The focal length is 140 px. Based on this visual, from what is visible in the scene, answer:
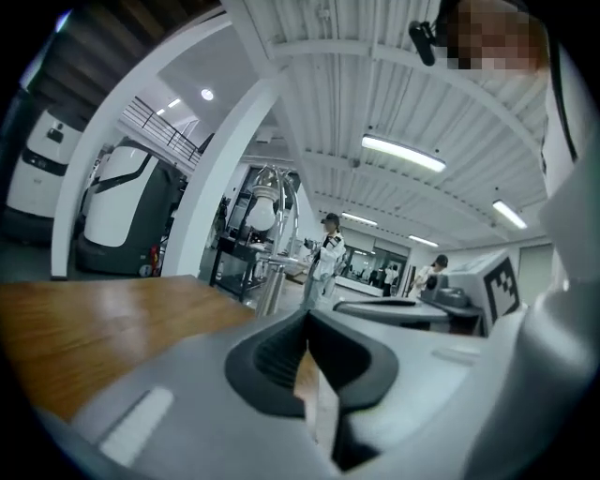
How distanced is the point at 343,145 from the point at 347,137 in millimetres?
206

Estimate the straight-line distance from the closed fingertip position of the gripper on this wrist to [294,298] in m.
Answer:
2.795

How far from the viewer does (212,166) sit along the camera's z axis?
89.1 cm

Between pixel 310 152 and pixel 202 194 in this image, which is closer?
pixel 202 194

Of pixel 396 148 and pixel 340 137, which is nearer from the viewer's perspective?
pixel 396 148

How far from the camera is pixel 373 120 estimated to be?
136.2 centimetres

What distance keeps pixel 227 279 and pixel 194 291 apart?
4.314 ft

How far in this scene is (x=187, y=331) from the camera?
0.799 ft

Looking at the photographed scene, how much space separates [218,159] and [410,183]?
2.832 meters

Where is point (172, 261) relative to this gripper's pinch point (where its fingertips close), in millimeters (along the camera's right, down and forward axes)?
(-1013, 109, 750)

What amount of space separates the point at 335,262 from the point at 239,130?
1.712m

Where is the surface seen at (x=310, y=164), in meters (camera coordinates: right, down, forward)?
(0.172, -1.631, 2.817)

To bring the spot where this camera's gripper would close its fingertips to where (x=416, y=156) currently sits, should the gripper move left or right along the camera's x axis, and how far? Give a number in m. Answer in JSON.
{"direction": "right", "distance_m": 1.350}

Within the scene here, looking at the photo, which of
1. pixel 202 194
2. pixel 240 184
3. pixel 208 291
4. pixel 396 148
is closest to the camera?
pixel 208 291

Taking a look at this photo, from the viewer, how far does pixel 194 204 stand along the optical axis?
2.876 feet

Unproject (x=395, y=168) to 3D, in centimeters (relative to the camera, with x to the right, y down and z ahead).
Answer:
(157.7, -123.2, 200.7)

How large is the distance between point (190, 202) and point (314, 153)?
7.681ft

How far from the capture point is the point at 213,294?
0.466 meters

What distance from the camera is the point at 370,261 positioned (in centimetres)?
462.2

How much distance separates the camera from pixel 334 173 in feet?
9.505

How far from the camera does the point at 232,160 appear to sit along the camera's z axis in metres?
1.034

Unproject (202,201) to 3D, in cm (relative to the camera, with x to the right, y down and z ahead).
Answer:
(-75.3, -29.6, 91.7)

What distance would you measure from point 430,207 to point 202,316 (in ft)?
12.718

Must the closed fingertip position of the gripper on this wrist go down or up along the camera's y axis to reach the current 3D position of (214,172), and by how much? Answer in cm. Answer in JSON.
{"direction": "up", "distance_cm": 57.8}

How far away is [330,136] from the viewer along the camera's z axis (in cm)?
191.8

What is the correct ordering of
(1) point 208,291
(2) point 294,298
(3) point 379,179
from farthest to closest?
(2) point 294,298
(3) point 379,179
(1) point 208,291

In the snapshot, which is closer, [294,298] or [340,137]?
[340,137]
